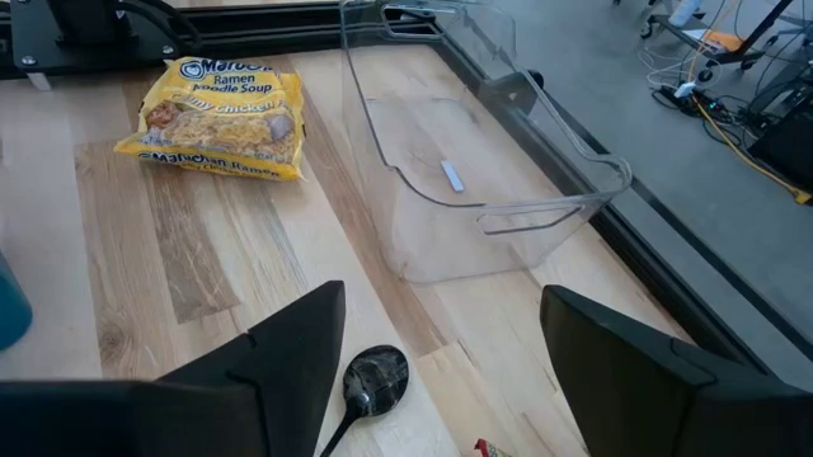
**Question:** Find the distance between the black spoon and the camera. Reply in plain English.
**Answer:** It's 259 millimeters away.

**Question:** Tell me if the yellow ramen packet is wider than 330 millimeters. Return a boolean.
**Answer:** false

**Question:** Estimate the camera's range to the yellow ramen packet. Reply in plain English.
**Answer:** The yellow ramen packet sits about 326 millimeters away.

